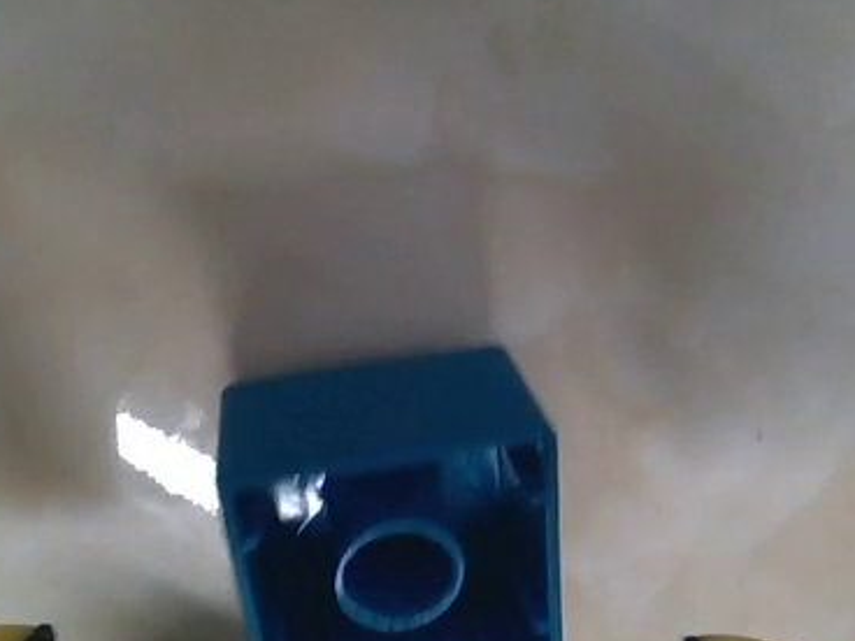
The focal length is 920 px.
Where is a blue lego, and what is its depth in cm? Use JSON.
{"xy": [389, 486], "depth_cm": 9.3}
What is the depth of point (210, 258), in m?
0.099
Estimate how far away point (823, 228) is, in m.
0.105
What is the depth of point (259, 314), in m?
0.102
